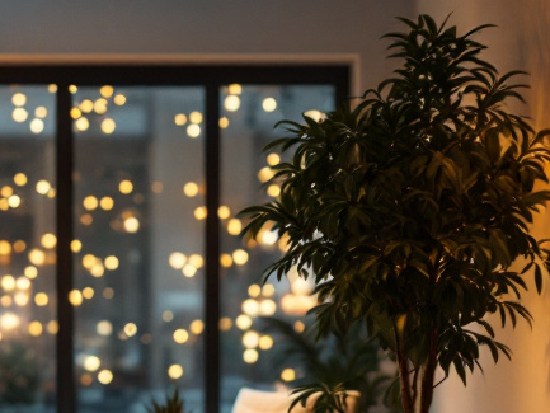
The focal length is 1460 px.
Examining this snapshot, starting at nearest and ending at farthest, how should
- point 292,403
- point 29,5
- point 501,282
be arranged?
1. point 501,282
2. point 292,403
3. point 29,5

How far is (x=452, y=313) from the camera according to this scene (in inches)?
221

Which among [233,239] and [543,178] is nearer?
[543,178]

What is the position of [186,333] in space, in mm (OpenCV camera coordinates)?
(-622, 890, 10196)

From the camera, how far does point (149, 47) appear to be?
9.96m

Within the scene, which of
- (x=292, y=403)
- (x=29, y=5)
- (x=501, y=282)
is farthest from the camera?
(x=29, y=5)

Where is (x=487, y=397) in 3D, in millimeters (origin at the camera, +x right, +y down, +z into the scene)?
(988, 894, 6905)

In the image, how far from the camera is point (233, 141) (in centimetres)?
1032

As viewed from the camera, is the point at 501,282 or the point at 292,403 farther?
the point at 292,403

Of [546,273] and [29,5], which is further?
[29,5]

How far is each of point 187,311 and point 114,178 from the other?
1.07 metres

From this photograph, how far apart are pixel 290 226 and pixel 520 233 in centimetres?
90

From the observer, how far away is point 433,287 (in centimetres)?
563

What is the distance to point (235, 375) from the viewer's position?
1017cm

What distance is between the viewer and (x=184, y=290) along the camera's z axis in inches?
402

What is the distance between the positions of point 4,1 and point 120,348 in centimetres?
252

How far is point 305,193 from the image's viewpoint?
19.1 feet

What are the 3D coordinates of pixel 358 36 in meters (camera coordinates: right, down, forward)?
(0.56, -1.14, 10.07)

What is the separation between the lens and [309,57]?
10.1 meters

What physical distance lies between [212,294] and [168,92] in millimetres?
1458

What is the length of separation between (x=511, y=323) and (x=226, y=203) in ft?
13.7

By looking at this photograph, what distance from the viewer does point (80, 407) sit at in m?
10.1

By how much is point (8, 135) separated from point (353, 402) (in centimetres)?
322
